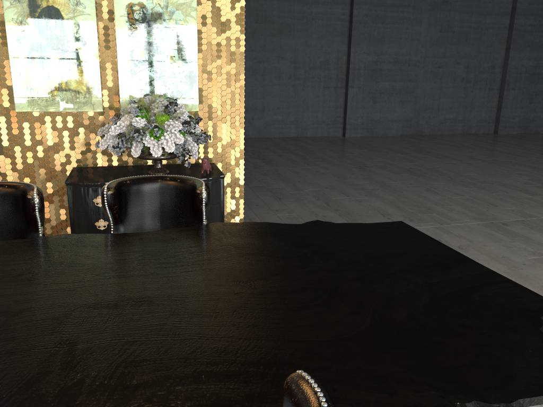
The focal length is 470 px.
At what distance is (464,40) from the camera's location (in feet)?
41.5

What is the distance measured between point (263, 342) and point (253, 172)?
6539 millimetres

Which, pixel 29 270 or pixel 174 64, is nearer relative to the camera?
pixel 29 270

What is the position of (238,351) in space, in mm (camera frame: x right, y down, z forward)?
(-83, 391, 1201)

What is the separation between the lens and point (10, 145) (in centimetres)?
413

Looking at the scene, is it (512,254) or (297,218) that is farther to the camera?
(297,218)

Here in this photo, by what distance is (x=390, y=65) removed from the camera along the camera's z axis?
12048 mm

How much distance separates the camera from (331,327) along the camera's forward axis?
4.34 feet

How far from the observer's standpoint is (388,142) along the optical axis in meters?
11.5

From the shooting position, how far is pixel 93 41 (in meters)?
4.07

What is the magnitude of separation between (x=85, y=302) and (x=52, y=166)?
3228mm

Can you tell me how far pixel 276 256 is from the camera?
1825 mm

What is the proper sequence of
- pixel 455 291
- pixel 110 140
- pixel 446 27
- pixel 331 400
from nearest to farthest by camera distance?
pixel 331 400 → pixel 455 291 → pixel 110 140 → pixel 446 27

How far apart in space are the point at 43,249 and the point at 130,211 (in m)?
0.51

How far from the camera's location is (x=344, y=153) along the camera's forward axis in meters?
9.74

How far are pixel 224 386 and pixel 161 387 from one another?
14 cm

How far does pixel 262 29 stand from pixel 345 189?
596 cm

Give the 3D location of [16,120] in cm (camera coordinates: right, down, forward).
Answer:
(-222, -68, 409)

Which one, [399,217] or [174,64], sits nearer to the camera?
[174,64]

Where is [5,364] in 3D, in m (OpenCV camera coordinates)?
(-0.64, 0.40, 1.13)

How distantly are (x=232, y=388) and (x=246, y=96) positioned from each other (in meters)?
10.8

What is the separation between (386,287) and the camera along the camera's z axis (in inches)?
62.2

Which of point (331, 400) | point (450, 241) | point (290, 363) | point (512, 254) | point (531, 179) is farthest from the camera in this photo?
point (531, 179)
